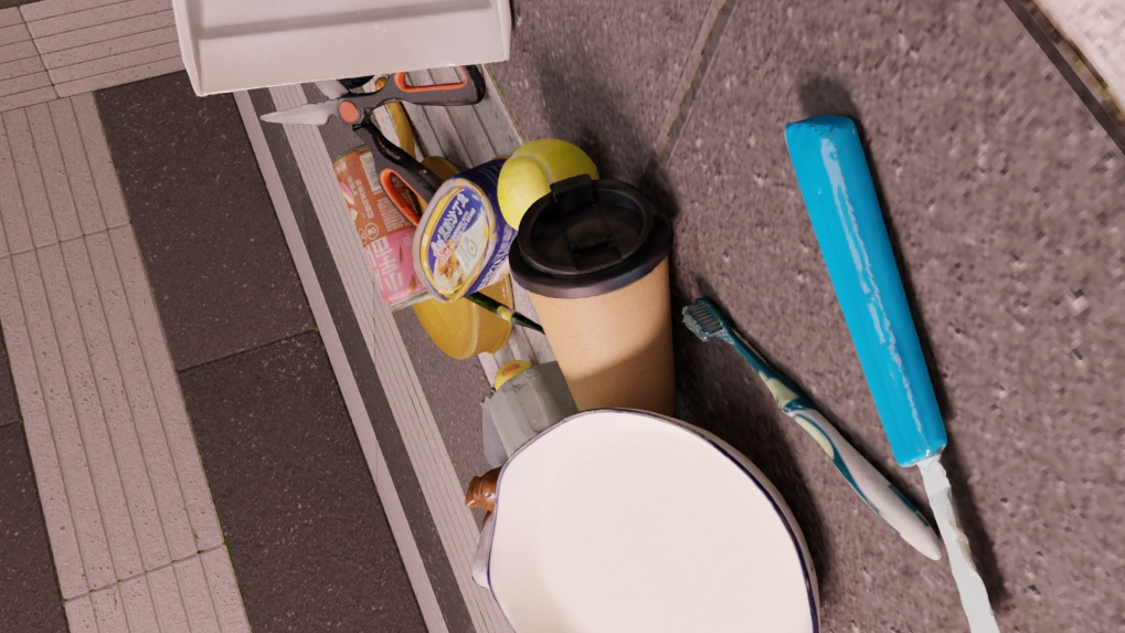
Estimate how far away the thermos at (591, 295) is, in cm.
58.6
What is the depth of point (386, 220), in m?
0.892
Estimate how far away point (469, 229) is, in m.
0.776
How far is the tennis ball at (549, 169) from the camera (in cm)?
63.5
